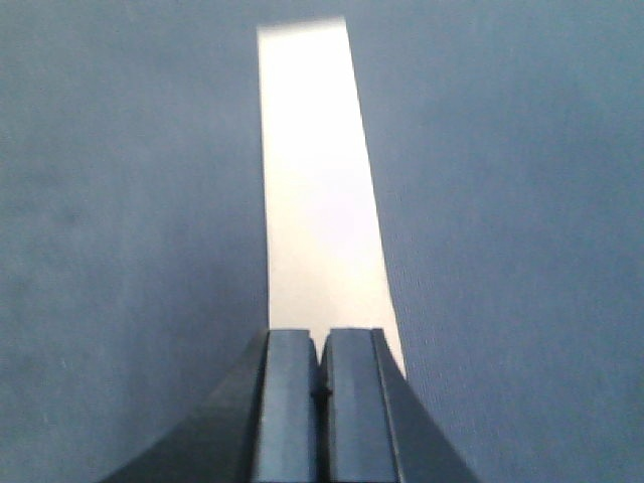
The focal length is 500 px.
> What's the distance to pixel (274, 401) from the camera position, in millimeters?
88 millimeters.
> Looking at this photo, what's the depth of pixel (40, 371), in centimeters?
35 centimeters.
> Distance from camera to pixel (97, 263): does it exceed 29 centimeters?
Yes.
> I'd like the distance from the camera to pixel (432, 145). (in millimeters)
460 millimeters.
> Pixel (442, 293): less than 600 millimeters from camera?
Yes.
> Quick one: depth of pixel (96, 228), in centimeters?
41 centimeters.
